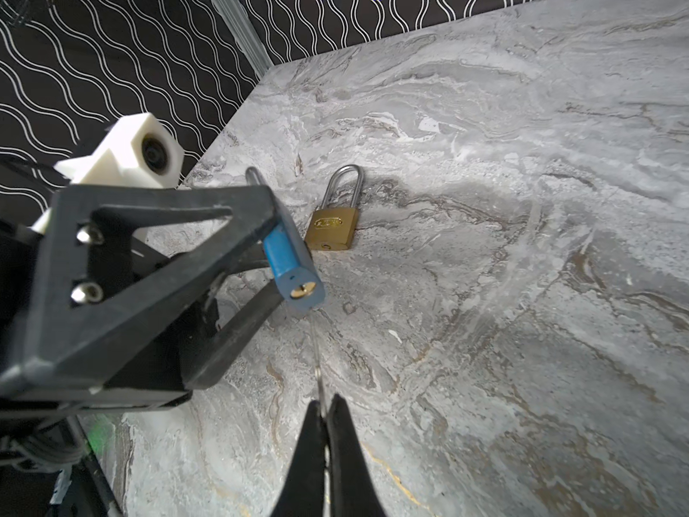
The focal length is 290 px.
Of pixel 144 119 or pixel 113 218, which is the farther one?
pixel 144 119

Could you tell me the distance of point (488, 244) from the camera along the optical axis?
25.5 centimetres

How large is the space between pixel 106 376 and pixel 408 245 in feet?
0.80

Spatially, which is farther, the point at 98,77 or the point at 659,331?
the point at 98,77

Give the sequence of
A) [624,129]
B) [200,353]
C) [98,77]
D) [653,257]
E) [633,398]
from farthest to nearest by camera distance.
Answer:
[98,77], [624,129], [653,257], [633,398], [200,353]

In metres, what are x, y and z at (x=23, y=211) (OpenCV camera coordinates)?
(-0.516, -0.071, 0.430)

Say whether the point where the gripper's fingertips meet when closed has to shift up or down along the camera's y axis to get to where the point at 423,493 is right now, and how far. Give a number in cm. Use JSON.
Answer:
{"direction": "down", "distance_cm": 9.2}

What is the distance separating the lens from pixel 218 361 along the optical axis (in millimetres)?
129

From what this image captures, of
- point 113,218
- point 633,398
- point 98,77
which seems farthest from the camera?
point 98,77

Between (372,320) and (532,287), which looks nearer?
(532,287)

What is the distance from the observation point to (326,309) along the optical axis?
0.936 ft

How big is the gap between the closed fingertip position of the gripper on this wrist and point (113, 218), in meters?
0.10

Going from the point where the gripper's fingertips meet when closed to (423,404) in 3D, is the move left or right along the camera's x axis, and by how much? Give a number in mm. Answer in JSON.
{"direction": "right", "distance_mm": 64}

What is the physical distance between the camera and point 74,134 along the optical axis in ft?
1.51

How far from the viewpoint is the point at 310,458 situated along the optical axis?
0.07 meters

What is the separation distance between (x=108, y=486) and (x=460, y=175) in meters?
0.46

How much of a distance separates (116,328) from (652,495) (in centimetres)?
25.1

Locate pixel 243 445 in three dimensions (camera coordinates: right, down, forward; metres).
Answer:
(-0.088, 0.152, 0.250)

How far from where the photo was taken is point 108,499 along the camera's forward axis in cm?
27.3

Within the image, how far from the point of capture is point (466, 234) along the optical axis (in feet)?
0.88

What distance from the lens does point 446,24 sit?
0.46m

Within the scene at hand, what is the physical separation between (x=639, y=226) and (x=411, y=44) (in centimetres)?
40.4

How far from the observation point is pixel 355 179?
14.27 inches

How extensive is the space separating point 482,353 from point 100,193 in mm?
238

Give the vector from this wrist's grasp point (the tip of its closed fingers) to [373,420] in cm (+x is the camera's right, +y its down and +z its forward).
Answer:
(2.8, 6.6, 12.7)

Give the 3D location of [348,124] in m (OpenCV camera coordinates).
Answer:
(0.005, -0.187, 0.427)

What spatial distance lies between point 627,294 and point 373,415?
0.614ft
